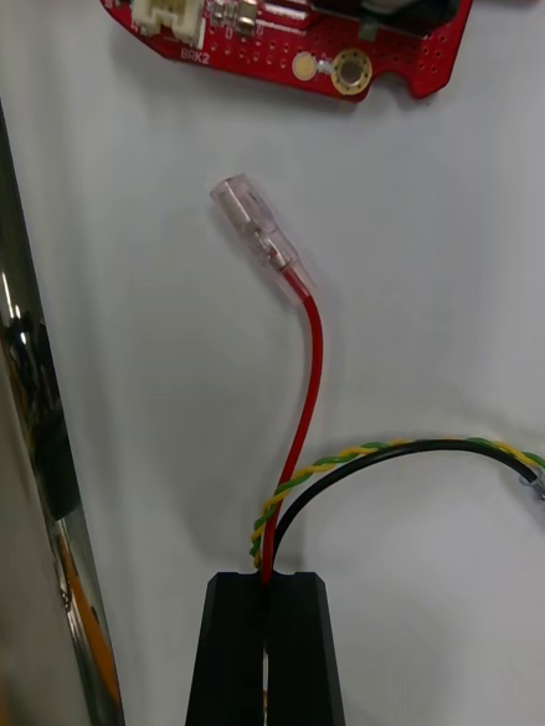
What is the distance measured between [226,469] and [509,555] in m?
0.065

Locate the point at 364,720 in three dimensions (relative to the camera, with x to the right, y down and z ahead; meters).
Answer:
(0.024, 0.094, 0.130)

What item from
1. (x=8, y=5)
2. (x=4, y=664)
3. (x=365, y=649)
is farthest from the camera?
(x=365, y=649)

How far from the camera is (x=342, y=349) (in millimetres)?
92

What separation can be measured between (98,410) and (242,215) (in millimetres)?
49

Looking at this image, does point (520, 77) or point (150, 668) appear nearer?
point (520, 77)

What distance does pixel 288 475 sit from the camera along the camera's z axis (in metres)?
0.102

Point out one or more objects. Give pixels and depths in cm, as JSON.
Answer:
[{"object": "circuit board", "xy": [265, 26], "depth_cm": 6.6}]

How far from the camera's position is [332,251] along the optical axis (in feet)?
0.278

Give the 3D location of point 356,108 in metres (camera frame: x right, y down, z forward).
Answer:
(0.013, -0.040, 0.076)

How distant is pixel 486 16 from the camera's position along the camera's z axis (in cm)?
7.1

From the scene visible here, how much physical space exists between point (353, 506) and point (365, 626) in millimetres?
35

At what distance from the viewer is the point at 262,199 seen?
82 mm

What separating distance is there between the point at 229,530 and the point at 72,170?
0.079 m

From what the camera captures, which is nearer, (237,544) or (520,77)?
(520,77)

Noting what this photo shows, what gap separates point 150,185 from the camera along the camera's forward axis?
82 millimetres

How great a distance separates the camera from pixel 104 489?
0.351ft

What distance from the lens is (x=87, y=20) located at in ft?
0.240
